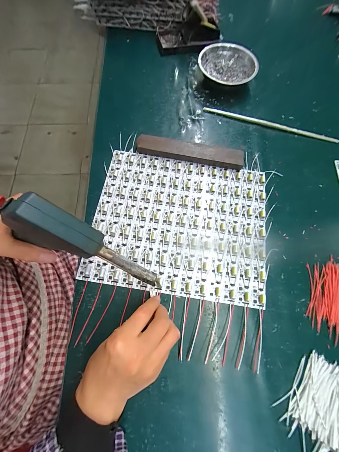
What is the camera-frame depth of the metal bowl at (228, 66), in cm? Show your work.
Opposite edges: (197, 64), (259, 64)
Real size across the line of sight ≈ 13.9 cm
Size in pixels = 259 - 197 = 62 px
Focal length ≈ 190 px
Distance from the camera = focal length · real size / size in pixels = 190 · 13.9 / 62 = 42.6 cm
